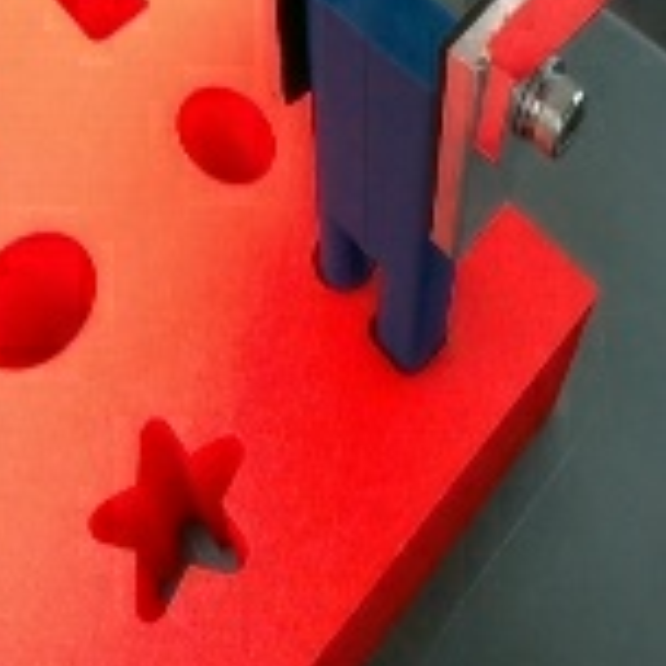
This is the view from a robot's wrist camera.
Which is nearest the camera out of the spot at (x=453, y=85) and the spot at (x=37, y=655)?
a) the spot at (x=453, y=85)
b) the spot at (x=37, y=655)
Answer: a
Camera distance of the spot at (x=94, y=63)?
a) 0.231 m
b) 0.144 m
Answer: a
depth from camera for the spot at (x=243, y=46)
a) 0.235 m
b) 0.369 m
Answer: a
What distance is the spot at (x=611, y=352) from the camera at?
a) 0.074 m
b) 0.240 m
c) 0.134 m
d) 0.041 m
Answer: b
Is the spot at (x=133, y=422) less than 0.26 m from the camera?
a) Yes
b) No
Answer: a
how far away is the spot at (x=611, y=352) from the spot at (x=133, y=422)
a) 0.787 m
b) 0.163 m
c) 0.358 m
d) 1.731 m
Answer: b
